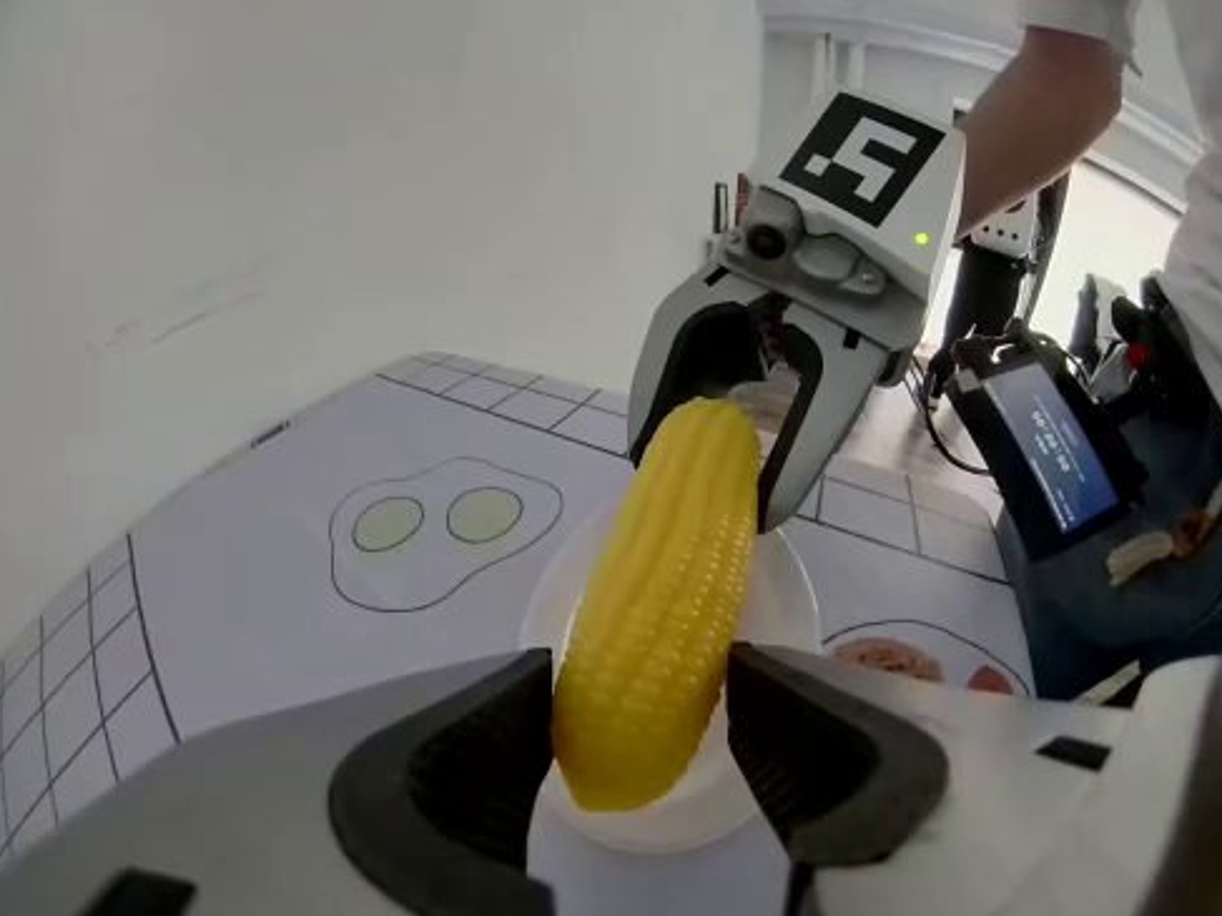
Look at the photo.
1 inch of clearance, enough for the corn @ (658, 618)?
nope
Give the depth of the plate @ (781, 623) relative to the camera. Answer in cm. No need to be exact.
~16 centimeters
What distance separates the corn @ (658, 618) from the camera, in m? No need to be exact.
~0.09 meters
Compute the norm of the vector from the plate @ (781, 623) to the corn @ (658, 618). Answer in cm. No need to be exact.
~9 centimeters
